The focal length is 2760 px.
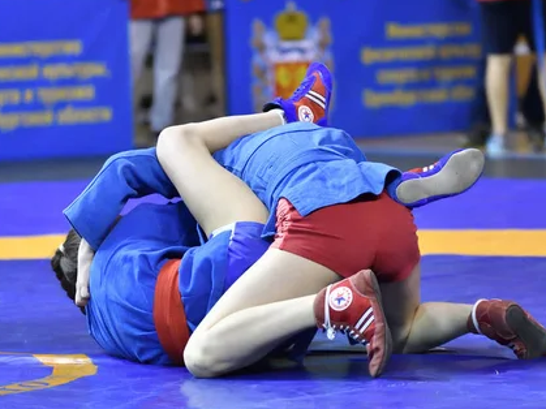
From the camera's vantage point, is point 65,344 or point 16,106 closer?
point 65,344

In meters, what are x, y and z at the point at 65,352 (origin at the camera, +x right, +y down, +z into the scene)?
(-0.52, 0.37, 6.89)

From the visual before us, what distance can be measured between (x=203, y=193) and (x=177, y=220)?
1.14 feet

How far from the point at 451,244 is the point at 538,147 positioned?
5.74 metres

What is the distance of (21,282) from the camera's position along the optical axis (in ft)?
29.0

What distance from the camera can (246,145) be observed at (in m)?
6.81

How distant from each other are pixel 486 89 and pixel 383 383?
10863mm

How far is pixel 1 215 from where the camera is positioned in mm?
11923

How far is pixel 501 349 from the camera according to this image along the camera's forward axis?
263 inches

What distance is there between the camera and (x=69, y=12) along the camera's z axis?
620 inches

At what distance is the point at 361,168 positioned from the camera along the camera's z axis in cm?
639

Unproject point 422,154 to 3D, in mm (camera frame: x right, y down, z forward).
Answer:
(843, -282, 15516)

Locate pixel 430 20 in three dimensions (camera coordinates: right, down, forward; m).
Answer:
(0.99, -1.16, 17.37)

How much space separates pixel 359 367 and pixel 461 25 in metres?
11.4

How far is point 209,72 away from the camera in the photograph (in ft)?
58.4

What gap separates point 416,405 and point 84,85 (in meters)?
10.5

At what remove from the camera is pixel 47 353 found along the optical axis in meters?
6.86

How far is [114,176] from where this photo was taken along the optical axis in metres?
6.74

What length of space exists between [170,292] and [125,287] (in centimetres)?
15

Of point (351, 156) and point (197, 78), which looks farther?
point (197, 78)

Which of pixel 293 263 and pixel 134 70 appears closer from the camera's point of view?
pixel 293 263
